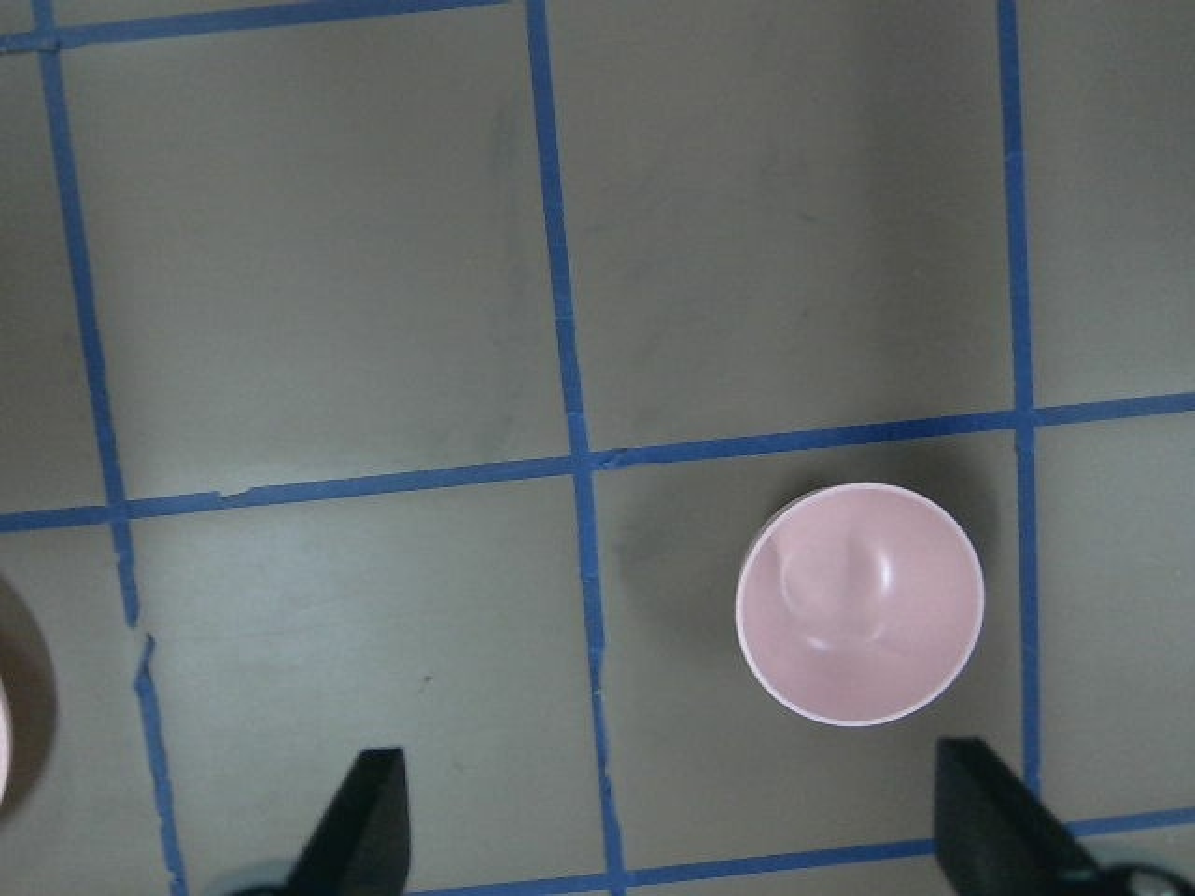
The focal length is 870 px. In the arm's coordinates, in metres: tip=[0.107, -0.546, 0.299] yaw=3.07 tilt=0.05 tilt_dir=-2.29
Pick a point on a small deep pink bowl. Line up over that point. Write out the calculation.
Small deep pink bowl: at (861, 579)
Spot straight below the gripper: (612, 522)
Offset right in the image ≈ 0.134 m
Offset up in the image ≈ -0.035 m
Image right, in the arm's axes = (cos(yaw), sin(yaw)) = (cos(3.07), sin(3.07)) = (-0.997, 0.072)
Image up, in the arm's axes = (-sin(yaw), cos(yaw)) = (-0.072, -0.997)
Move = offset right · image right + offset up · image up = 0.134 · (-0.997, 0.072) + (-0.035) · (-0.072, -0.997) = (-0.131, 0.045) m
New position = tip + move = (0.107, -0.546) + (-0.131, 0.045) = (-0.024, -0.501) m
Distance to move = √((-0.131)² + 0.045²) = 0.139 m
Lined up already (within 0.02 m)? 0.139 ≥ 0.02, so no
